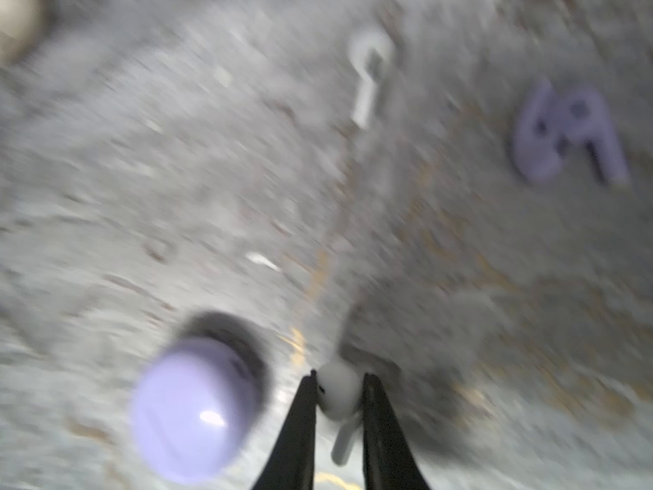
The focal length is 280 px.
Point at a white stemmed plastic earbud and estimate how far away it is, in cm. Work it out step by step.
Position in the image: (372, 50)
Edges: (372, 25), (372, 118)
Size in pixels = 118 − 25 = 93 px
Physical size ≈ 3.5 cm
Depth = focal length × physical size ÷ size in pixels = 280 × 3.5 ÷ 93 = 10.5 cm
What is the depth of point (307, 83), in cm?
11.8
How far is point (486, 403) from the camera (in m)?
0.10
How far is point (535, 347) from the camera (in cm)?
10.0
